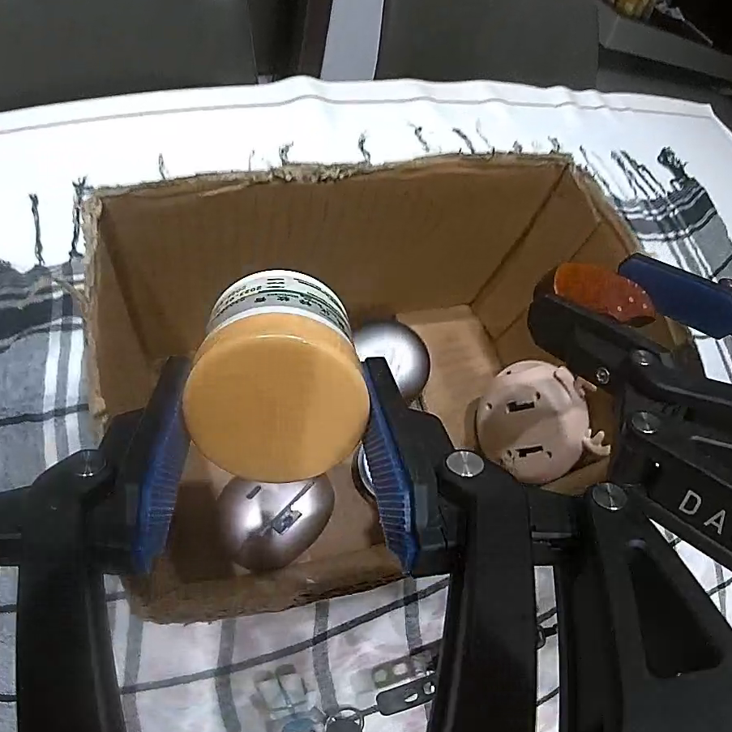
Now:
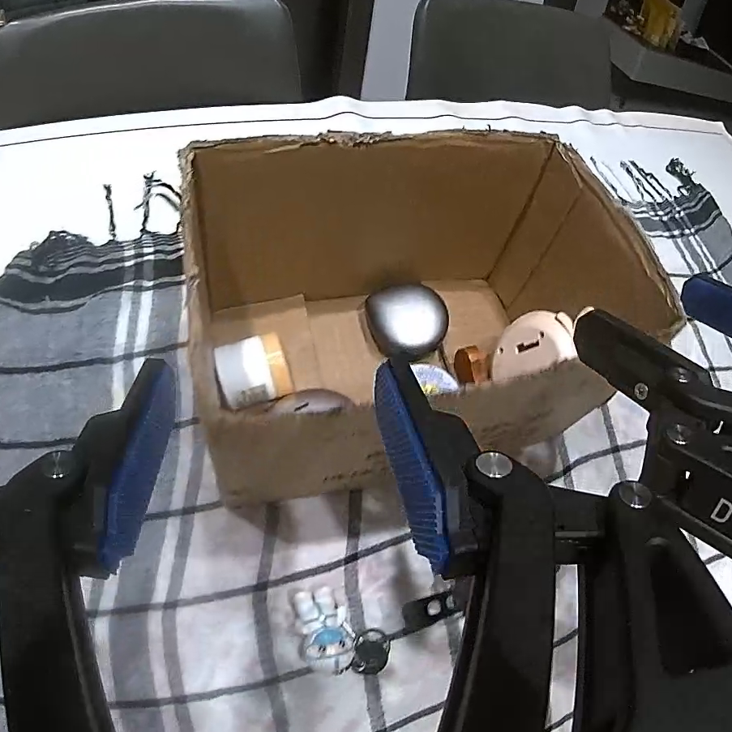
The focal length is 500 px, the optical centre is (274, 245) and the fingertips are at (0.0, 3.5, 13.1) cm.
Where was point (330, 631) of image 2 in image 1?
[300, 720]
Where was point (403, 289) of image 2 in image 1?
[377, 330]
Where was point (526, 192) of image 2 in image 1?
[527, 217]
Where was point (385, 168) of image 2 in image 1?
[358, 202]
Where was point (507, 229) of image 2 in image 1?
[500, 253]
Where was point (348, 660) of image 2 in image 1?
out of view
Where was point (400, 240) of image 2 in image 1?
[372, 274]
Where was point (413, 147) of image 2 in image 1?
[395, 179]
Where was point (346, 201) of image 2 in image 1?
[307, 242]
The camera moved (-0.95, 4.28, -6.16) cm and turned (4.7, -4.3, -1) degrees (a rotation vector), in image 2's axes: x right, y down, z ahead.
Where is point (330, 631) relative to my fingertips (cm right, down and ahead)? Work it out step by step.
In image 1: (300, 720)
Lens distortion: too large to triangulate
Estimated depth ≈ 19.8 cm
Right of the camera ≈ 2.9 cm
Down from the camera ≈ 19.8 cm
From the fingertips = (right, down, depth) - fingertips = (2.9, 19.8, 19.8) - (0.0, 3.5, 13.1) = (2.9, 16.3, 6.7) cm
Between the fingers? no
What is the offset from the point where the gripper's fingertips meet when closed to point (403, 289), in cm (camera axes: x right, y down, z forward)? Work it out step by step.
In image 1: (377, 330)
Lens distortion: small
Corrected for the turn = (377, 330) rotated by (-4.7, 4.3, 1) degrees = (417, 377)
Shift in y = 377 - 289 = 88 px
Pixels from centre = 377 - 245 = 132 px
Depth = (focal length * move down - pixels from centre * move ahead) / shift = (500 * 4.28 - 132 * (-6.16)) / 88 = (2140 - (-813.12)) / 88 = 2953.12 / 88 = 33.6 cm
Right of the camera ≈ 8.9 cm
Down from the camera ≈ 3.1 cm
From the fingertips = (right, down, depth) - fingertips = (8.9, 3.1, 33.6) - (0.0, 3.5, 13.1) = (8.9, -0.4, 20.5) cm
Between the fingers? no
